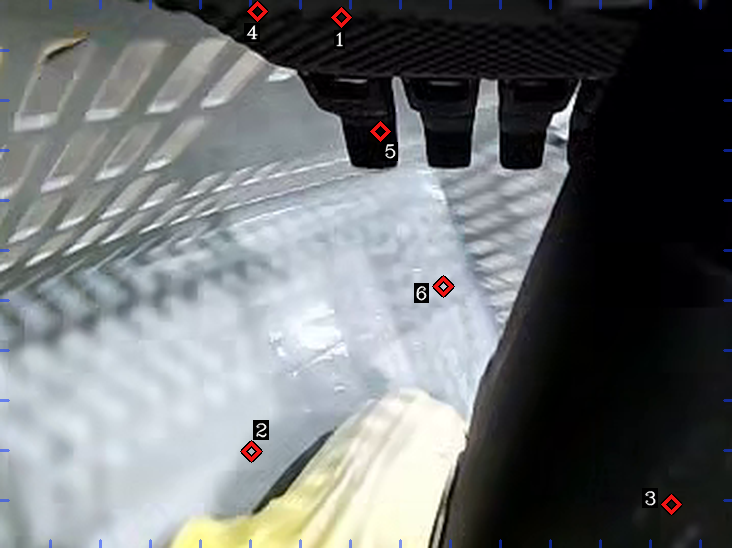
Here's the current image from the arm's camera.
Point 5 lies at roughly 14.9 cm from the camera.
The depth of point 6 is 39.2 cm.
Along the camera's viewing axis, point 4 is 6.6 cm out.
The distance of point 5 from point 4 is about 8.5 cm.
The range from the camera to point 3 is 6.1 cm.
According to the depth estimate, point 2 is 31.3 cm from the camera.
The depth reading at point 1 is 6.6 cm.
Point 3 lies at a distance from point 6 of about 33.2 cm.
